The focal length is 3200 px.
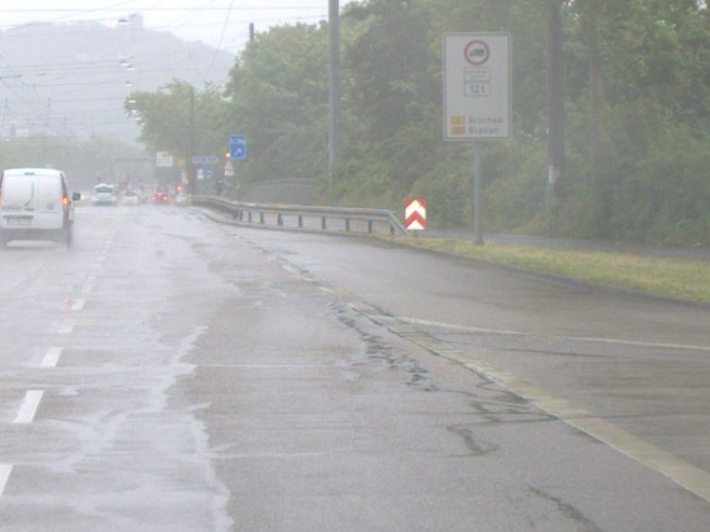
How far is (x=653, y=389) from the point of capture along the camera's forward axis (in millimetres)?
22872

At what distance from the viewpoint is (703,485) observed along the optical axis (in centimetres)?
1586

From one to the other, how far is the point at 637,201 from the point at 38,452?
2392 inches

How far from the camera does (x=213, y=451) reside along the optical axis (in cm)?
1760

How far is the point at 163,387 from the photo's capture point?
74.0 feet

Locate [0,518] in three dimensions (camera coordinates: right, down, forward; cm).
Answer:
(-156, 110, 1403)

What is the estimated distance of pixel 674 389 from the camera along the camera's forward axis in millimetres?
22838

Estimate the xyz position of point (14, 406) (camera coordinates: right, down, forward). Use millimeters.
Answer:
(-2180, 897, 20444)

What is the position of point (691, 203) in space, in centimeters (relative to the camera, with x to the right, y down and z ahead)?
(767, -143, 7325)

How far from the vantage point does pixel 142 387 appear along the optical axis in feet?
73.6

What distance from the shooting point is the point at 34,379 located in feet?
77.2

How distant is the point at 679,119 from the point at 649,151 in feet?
3.90

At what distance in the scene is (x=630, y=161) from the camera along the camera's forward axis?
77753 millimetres

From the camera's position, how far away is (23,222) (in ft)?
229
